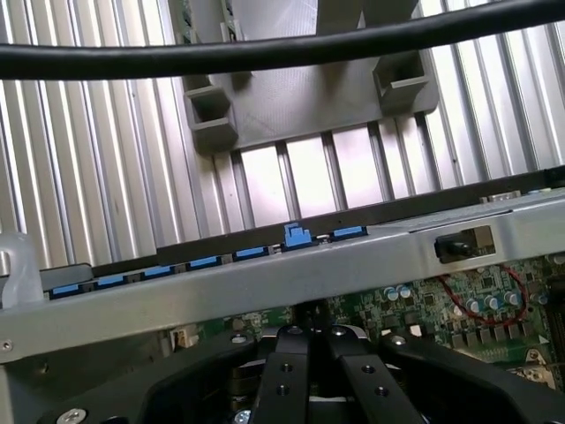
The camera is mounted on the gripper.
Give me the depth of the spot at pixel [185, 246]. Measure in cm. That's 28.1 cm.
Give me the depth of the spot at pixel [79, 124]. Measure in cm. That's 30.5 cm.
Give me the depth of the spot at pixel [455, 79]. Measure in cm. That's 29.1 cm.
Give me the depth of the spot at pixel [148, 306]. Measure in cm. That's 12.0 cm.
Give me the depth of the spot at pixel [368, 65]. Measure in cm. That's 28.8 cm.
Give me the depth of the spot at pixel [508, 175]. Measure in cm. That's 28.4 cm.
